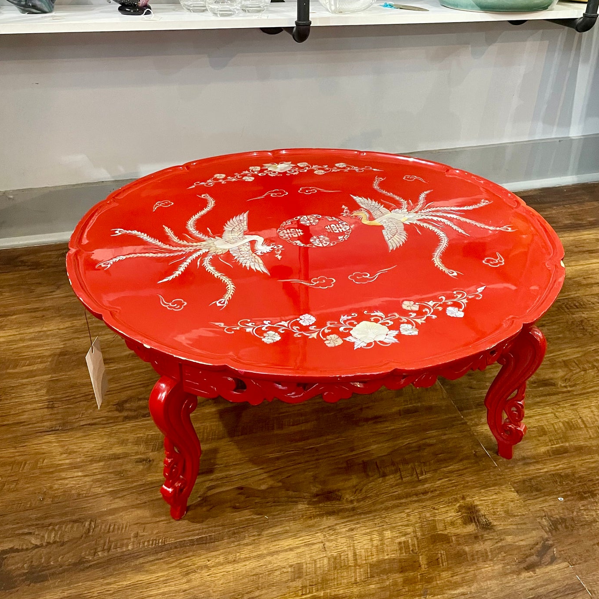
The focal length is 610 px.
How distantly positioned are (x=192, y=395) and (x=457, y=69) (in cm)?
170

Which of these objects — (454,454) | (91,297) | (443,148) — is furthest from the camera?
(443,148)

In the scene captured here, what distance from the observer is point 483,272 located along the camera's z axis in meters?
1.18

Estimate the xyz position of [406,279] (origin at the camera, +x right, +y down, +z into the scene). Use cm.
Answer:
(21, -4, 116)

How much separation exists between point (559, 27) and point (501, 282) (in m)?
1.59

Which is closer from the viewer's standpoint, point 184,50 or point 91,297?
point 91,297

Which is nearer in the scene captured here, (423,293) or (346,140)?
(423,293)

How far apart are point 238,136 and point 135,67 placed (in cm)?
41

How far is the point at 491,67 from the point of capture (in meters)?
2.26

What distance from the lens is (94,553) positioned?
1.16 metres

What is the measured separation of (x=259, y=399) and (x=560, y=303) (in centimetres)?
126

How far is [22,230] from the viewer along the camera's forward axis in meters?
2.15

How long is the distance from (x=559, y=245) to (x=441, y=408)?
490mm

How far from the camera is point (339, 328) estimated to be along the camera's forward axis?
103 centimetres

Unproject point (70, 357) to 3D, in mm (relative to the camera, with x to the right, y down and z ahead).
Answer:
(-618, 157, 1649)

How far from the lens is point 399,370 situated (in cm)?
94

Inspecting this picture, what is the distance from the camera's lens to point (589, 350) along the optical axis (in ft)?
5.56

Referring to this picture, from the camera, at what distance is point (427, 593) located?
43.0 inches

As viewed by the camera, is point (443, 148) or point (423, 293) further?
point (443, 148)

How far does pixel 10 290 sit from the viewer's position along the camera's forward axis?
191 centimetres

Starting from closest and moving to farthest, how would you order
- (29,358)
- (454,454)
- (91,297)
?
(91,297) → (454,454) → (29,358)

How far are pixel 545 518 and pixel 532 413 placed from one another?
32 cm

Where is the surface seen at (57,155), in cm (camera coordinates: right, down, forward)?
(-81, -48, 203)
